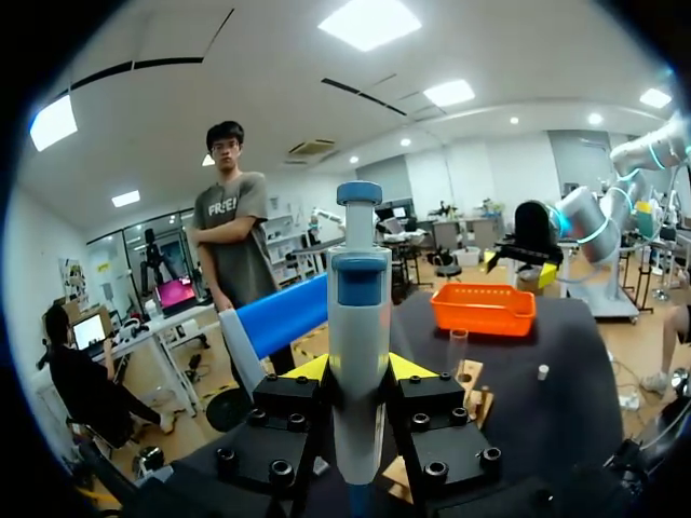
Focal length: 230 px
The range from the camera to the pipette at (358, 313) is 0.077 meters.
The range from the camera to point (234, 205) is 0.941 meters.
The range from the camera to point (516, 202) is 3.906 meters.
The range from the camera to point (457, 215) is 4.319 meters.
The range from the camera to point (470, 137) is 4.046 meters.
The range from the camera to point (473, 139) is 3.994 meters.
